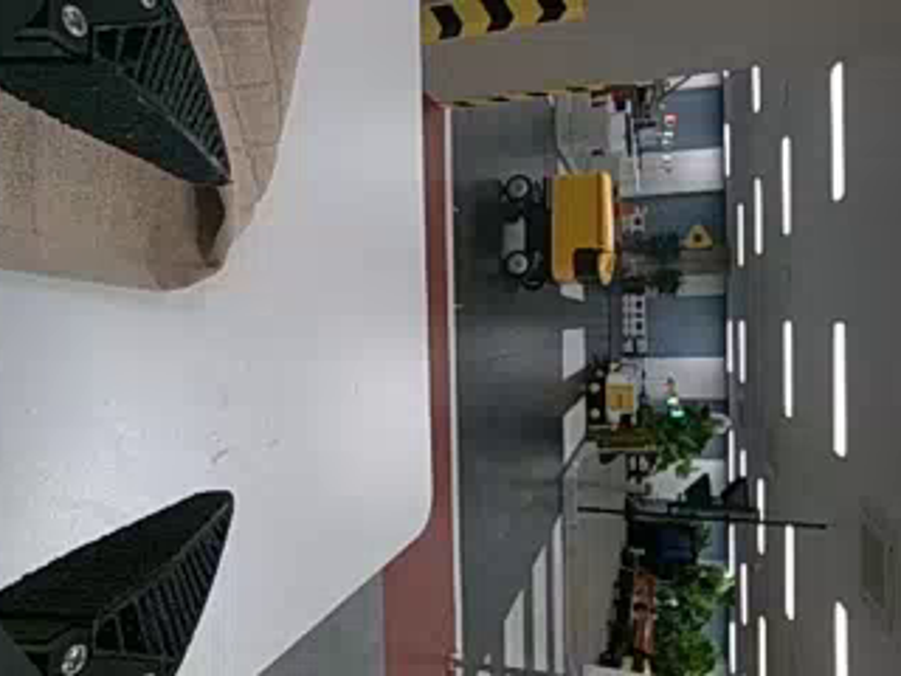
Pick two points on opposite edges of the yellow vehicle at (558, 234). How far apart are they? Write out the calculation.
Physical size ≈ 71.2 cm
Endpoints: (556, 180), (560, 284)
Size in pixels = √((560 − 556)² + (284 − 180)²) = 104 px
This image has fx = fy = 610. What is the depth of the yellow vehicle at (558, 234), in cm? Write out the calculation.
Depth = focal length × physical size ÷ size in pixels = 610 × 71.2 ÷ 104 = 417.6 cm
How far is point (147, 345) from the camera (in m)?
0.296
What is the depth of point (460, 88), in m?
2.798
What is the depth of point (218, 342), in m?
0.342
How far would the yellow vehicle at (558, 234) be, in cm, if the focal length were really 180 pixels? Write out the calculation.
Depth = focal length × physical size ÷ size in pixels = 180 × 71.2 ÷ 104 = 123.2 cm
